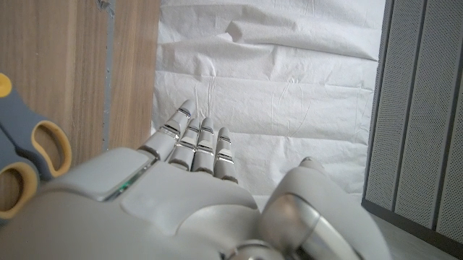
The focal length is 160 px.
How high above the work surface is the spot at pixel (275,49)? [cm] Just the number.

40.3

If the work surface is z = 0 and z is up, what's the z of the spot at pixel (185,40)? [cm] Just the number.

8.7

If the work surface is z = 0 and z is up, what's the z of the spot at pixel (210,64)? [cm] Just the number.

17.5

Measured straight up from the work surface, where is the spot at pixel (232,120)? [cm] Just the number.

26.5

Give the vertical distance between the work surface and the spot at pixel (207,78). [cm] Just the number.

16.7

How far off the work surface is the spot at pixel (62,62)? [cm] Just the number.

0.0

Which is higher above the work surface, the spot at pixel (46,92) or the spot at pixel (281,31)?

spot at pixel (281,31)

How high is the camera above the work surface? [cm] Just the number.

15.5

